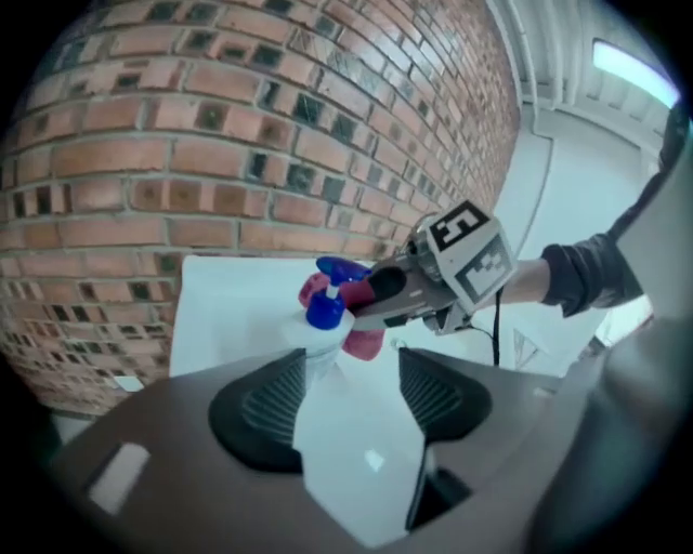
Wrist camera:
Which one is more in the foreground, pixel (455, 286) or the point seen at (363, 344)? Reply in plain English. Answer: Pixel (455, 286), it seems.
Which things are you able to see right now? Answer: I can see a pump bottle, a pinkish-red object, a second gripper with square markers, a person's arm, a white surface, a brick wall and a ceiling light.
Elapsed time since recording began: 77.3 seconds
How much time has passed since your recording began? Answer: 77.3 seconds have passed since the recording began.
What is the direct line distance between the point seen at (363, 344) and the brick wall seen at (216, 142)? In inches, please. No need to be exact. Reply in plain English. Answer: Just about 14 inches.
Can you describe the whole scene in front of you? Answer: I see a white surface against a brick wall, with a white pump bottle that has a blue top standing between my gripper's jaws. Another gripper with black-and-white square markers reaches in from the right, next to something pinkish-red. A person's arm in a dark sleeve is behind it, and a bright light shines overhead.
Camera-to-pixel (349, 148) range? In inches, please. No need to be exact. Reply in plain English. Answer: It's roughly 11 inches from the lens.
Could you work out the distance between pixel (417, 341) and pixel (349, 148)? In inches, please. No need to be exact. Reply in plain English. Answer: Approximately 17 inches.
